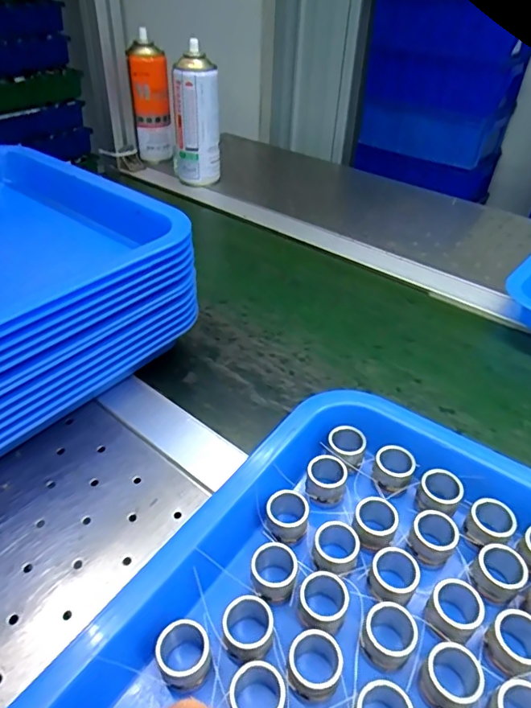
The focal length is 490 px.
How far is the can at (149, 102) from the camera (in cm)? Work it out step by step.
Edges: (141, 26), (158, 163)
Actual size ~ 21.6 cm
Size in the image = sqrt((158 - 141)**2 + (163 - 26)**2) = 138 px
Distance = focal length * actual size / size in the image = 490 * 21.6 / 138 = 76.7 cm
